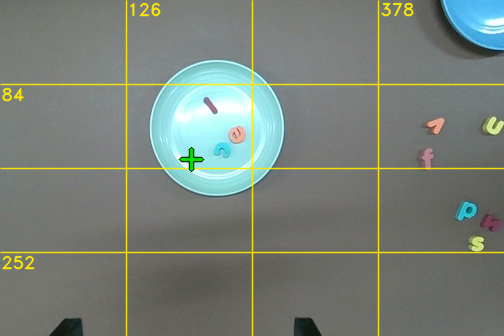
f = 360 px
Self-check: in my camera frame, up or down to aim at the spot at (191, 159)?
In the picture, up.
